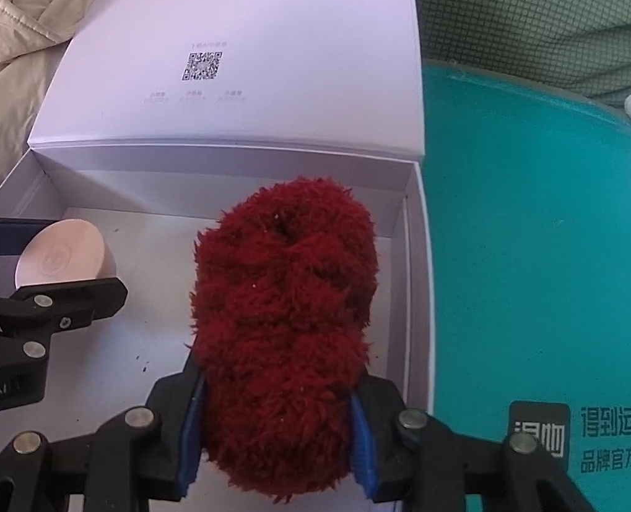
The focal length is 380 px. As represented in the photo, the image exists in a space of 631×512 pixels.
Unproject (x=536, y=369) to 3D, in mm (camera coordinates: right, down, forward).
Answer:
(114, 57, 164)

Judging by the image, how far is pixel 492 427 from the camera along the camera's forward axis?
0.490ft

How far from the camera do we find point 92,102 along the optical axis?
17.6cm

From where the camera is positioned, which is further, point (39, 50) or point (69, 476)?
point (39, 50)

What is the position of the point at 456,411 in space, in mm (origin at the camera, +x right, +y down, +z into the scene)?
(66, 70, 155)

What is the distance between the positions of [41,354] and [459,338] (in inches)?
6.84

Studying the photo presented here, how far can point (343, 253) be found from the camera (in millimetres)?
115

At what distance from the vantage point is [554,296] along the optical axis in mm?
185

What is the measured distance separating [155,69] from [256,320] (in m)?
0.16

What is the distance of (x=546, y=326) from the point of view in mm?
176

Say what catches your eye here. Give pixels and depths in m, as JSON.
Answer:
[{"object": "teal round mat", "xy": [584, 282], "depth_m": 0.189}, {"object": "fluffy dark red scrunchie", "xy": [283, 331], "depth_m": 0.100}]

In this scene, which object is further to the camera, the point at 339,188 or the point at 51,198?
the point at 51,198

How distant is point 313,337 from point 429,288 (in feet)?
0.15

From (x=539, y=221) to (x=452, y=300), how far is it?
9.0 centimetres

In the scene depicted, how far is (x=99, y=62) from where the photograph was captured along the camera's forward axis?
0.18 meters

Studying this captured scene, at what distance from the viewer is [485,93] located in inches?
11.48

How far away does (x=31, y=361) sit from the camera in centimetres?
8.0

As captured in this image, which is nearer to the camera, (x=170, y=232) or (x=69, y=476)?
(x=69, y=476)
